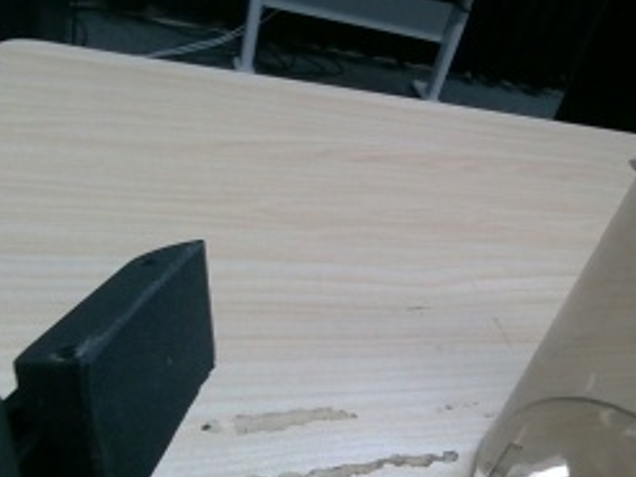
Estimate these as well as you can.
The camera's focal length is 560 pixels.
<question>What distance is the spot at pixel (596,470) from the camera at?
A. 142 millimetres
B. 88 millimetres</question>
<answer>A</answer>
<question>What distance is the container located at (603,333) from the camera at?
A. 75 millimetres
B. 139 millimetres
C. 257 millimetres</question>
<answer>B</answer>
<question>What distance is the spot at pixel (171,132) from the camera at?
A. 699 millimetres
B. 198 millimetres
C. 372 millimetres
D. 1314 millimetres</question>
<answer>C</answer>
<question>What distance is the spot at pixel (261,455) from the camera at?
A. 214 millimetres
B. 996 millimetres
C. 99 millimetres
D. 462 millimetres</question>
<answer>A</answer>
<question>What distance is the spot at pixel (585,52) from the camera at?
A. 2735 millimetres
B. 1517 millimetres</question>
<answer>B</answer>
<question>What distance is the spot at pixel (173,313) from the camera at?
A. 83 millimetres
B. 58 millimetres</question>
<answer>A</answer>
